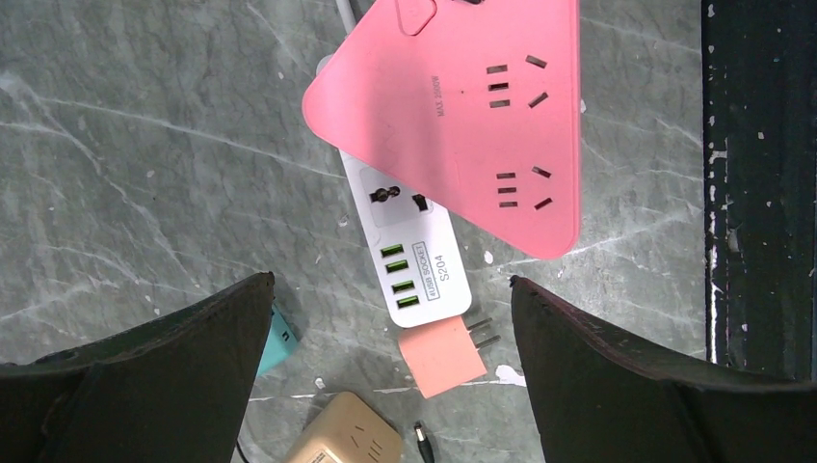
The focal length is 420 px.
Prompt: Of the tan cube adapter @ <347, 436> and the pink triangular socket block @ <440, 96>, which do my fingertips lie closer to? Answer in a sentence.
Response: Measured against the tan cube adapter @ <347, 436> and the pink triangular socket block @ <440, 96>, the gripper tips sit closer to the pink triangular socket block.

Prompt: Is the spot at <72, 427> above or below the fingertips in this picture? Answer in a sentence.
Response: The spot at <72, 427> appears below the fingertips in the picture.

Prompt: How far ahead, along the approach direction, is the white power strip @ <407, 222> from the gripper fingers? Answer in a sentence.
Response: Along where the gripper points, the separation between its tips and the white power strip @ <407, 222> is 7.2 centimeters.

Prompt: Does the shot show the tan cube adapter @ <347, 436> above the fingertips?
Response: No.

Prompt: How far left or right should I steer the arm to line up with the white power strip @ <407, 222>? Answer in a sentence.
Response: The side-to-side move that centers the gripper on the white power strip @ <407, 222> is 0.5 centimeters to the right.

